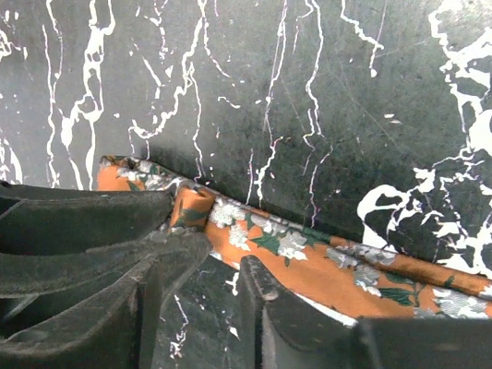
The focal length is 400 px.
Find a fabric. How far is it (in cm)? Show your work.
Pixel: (364, 280)
Edges: (335, 309), (357, 243)
Span in pixels = sqrt((357 - 335)**2 + (309 - 243)**2) = 70 px
Actual span ~ 3.2 cm
Distance from the camera = focal length * actual span / span in pixels = 400 * 3.2 / 70 = 18.3 cm
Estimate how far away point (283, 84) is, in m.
0.18
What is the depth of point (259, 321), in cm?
9.3
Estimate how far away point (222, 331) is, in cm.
25.4
